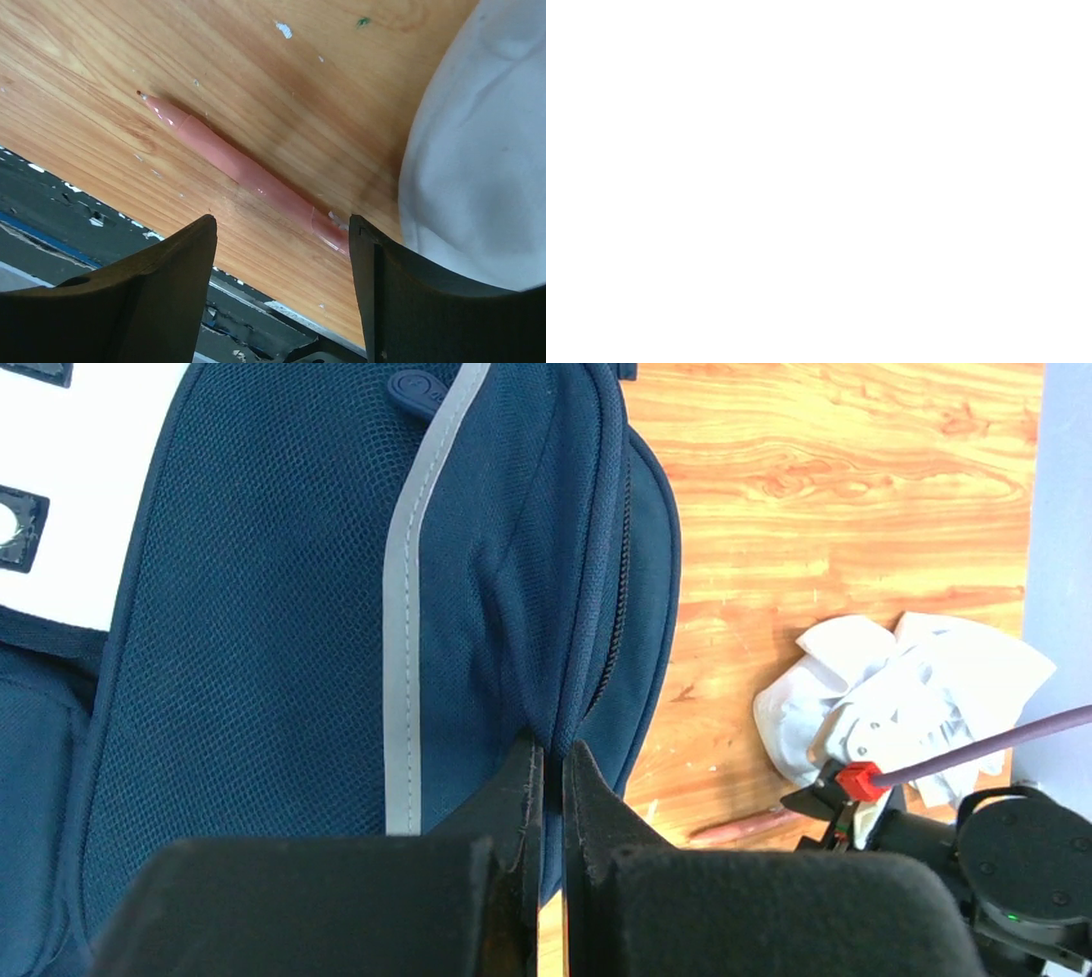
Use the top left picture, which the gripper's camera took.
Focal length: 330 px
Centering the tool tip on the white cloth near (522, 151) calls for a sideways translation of 7.4 cm right.
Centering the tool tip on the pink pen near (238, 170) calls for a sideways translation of 1.9 cm left.
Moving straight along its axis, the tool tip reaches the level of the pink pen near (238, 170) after 1.4 cm.
